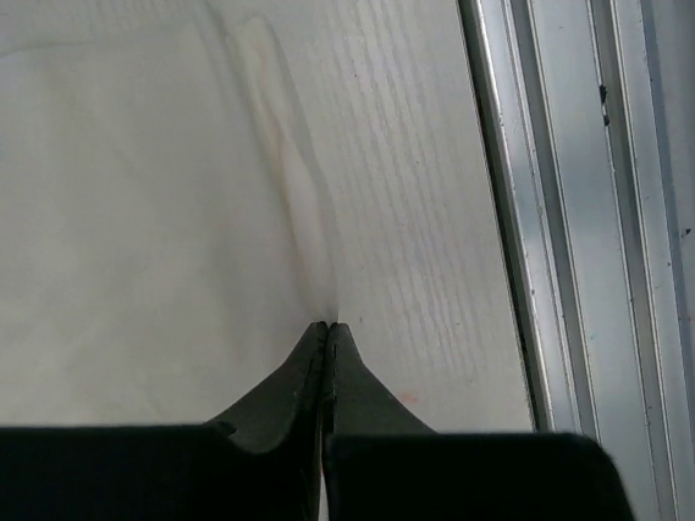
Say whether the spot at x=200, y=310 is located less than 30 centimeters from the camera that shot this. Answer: yes
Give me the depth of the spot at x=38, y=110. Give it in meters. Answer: 0.152 meters
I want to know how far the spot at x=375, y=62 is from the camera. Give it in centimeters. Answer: 16.1 centimeters
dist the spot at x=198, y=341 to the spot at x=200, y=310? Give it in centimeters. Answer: 1.1 centimeters
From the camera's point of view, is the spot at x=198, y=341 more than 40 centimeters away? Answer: no
